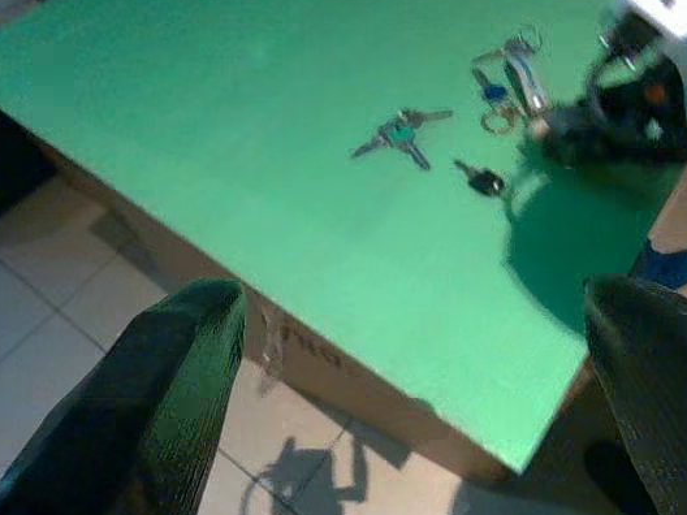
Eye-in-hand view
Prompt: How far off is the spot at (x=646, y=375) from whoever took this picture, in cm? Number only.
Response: 7.7

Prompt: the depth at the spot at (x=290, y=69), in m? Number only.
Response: 0.449

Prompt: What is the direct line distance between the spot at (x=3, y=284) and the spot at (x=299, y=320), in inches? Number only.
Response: 32.6

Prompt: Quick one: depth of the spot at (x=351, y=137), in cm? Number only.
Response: 40.1

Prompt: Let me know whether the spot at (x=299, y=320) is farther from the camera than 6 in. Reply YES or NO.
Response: YES.

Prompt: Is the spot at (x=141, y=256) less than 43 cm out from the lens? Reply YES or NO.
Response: NO.

